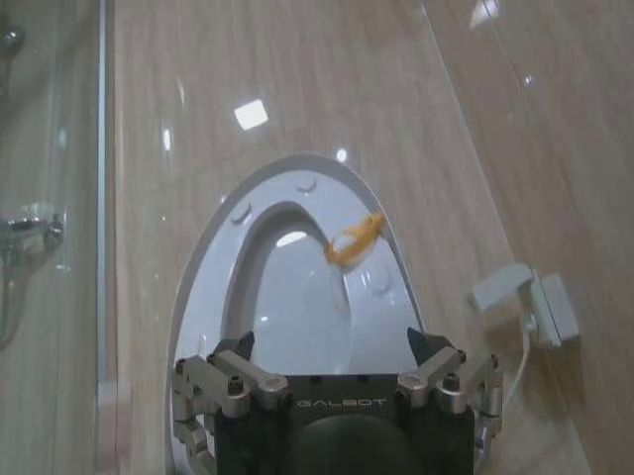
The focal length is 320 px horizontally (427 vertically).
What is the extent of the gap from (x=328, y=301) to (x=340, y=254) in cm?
7.8

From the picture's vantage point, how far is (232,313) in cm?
52.0

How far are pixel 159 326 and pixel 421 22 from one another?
3.497 ft

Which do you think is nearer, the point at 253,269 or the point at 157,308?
the point at 253,269

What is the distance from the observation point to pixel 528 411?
28.92 inches

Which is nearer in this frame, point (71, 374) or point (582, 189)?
point (582, 189)

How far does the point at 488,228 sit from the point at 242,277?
682 mm

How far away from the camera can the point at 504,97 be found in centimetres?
72.0

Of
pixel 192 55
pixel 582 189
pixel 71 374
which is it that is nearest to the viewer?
pixel 582 189

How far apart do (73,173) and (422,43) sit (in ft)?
3.751

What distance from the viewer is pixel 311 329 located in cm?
51.6

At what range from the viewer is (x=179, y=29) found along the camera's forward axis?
118.7 centimetres

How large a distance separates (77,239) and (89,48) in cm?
59.8

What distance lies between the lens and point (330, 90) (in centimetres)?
101.8

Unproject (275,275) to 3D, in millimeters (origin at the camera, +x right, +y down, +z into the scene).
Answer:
(-78, 45, 561)

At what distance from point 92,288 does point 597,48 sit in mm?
1193

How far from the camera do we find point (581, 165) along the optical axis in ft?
1.771

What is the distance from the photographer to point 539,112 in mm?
616

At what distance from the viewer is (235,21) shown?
45.46 inches

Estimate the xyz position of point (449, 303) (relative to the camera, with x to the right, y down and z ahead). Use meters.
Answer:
(0.337, 0.122, 0.835)

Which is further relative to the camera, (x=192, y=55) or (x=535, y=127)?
(x=192, y=55)

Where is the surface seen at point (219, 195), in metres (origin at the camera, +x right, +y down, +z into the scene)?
(-0.308, -0.105, 0.978)

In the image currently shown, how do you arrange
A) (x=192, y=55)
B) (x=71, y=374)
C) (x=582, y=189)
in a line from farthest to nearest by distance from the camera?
(x=192, y=55), (x=71, y=374), (x=582, y=189)
